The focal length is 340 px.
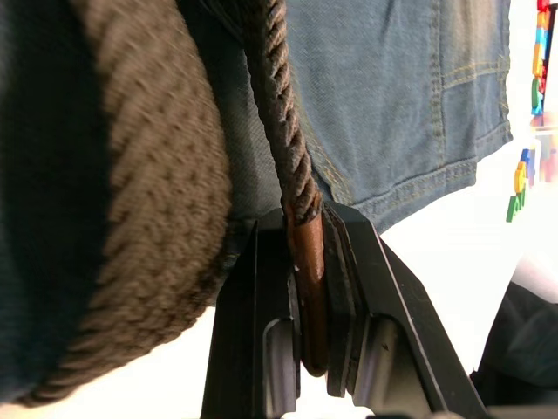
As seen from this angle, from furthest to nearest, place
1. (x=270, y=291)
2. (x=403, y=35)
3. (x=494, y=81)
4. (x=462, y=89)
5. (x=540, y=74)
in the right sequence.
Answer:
(x=540, y=74), (x=494, y=81), (x=462, y=89), (x=403, y=35), (x=270, y=291)

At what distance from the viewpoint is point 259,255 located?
6.7 centimetres

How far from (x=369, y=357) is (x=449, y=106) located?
263 millimetres

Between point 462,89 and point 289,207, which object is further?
point 462,89

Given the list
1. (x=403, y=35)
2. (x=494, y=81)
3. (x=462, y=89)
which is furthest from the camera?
(x=494, y=81)

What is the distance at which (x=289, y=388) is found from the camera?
6.0cm

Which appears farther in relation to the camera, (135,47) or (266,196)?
(266,196)

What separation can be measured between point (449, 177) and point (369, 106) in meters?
0.124

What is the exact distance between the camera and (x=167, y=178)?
0.219ft

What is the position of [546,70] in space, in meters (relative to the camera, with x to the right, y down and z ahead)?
(0.437, -0.229, 0.554)

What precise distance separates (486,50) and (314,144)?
28.2 cm

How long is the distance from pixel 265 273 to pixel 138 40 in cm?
5.0

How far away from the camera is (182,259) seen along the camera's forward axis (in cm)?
7.2

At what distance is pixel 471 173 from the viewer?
0.297m

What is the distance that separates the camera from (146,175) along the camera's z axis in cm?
6.5

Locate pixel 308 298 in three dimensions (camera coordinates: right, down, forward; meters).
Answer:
(0.005, 0.017, 0.065)

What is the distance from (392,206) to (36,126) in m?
0.198

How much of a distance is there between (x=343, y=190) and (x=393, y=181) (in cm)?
6.1

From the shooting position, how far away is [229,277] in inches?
2.51

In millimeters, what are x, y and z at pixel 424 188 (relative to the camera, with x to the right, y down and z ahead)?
(106, -16, 252)

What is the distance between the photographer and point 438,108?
26.0 centimetres

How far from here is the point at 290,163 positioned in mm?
63

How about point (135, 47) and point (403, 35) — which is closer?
point (135, 47)
